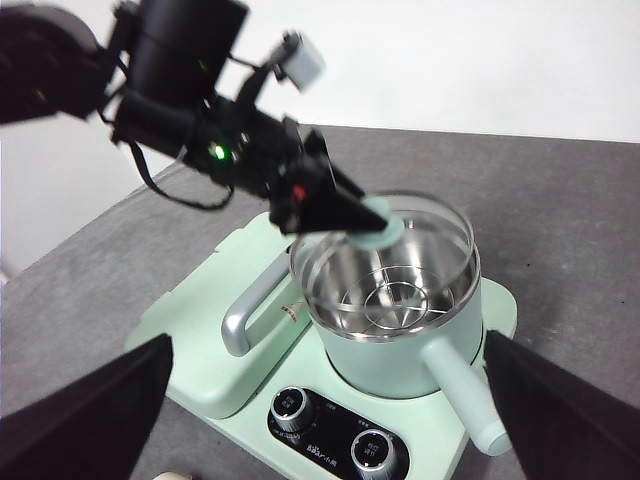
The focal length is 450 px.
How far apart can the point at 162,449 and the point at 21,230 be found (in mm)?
1172

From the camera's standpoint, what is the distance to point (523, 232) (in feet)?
1.906

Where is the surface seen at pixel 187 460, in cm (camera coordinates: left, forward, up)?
(14.1, 45.6, -22.4)

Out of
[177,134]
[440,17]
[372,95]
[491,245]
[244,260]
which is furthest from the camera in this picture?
[372,95]

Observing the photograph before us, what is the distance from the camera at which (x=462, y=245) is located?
15.37 inches

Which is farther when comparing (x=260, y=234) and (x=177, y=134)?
(x=260, y=234)

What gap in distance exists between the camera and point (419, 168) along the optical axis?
0.757m

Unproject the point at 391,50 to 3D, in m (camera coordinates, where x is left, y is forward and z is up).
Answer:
(-0.111, 0.792, 0.329)

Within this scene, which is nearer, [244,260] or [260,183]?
[260,183]

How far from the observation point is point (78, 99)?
0.972 feet

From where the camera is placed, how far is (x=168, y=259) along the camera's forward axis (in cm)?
73.9

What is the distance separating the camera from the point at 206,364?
431 mm

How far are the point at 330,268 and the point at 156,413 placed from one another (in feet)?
1.066

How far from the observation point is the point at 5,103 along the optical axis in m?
0.280

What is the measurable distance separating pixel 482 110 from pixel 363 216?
0.514m

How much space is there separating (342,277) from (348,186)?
0.090 meters

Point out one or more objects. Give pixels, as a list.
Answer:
- metal rack [393, 302]

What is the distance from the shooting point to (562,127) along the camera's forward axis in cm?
71.0
